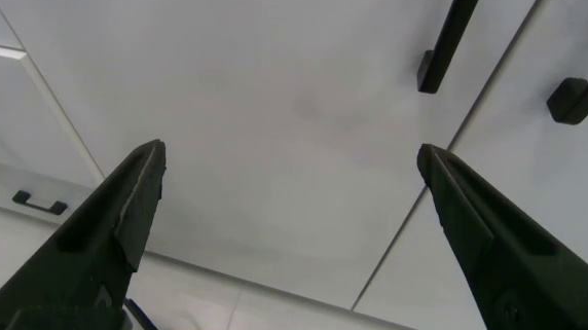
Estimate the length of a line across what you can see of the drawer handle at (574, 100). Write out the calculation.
True size ≈ 2.8 cm
Edge pixels: (571, 78), (578, 123)
Size in the image = √((578 − 571)² + (123 − 78)²) = 46 px
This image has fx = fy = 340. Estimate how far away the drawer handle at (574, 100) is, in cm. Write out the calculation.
Depth = focal length × true size ÷ size in the image = 340 × 2.8 ÷ 46 = 20.7 cm
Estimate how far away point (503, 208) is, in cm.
9.0
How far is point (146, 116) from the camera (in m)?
0.36
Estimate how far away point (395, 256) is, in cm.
42.8
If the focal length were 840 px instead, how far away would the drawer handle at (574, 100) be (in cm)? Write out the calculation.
Depth = focal length × true size ÷ size in the image = 840 × 2.8 ÷ 46 = 51.1 cm
